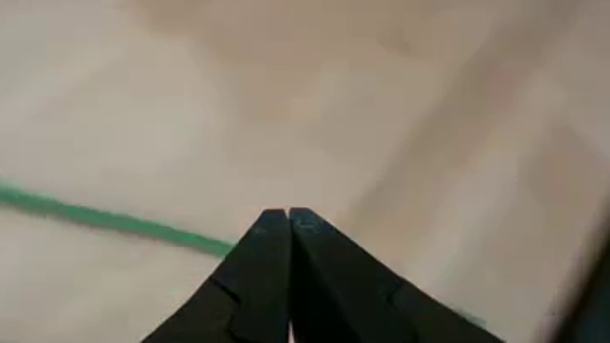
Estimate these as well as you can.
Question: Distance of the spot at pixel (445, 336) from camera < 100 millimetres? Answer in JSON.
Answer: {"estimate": true}

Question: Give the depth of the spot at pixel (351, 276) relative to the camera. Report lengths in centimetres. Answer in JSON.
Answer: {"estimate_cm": 7.6}

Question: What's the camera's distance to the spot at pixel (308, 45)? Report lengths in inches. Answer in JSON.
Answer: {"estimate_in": 9.3}

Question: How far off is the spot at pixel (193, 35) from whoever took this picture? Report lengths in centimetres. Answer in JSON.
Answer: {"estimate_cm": 21.0}

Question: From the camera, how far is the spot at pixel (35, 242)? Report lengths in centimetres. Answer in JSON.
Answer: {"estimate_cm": 16.2}

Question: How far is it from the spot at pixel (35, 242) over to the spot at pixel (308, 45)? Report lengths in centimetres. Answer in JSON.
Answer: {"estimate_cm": 13.4}

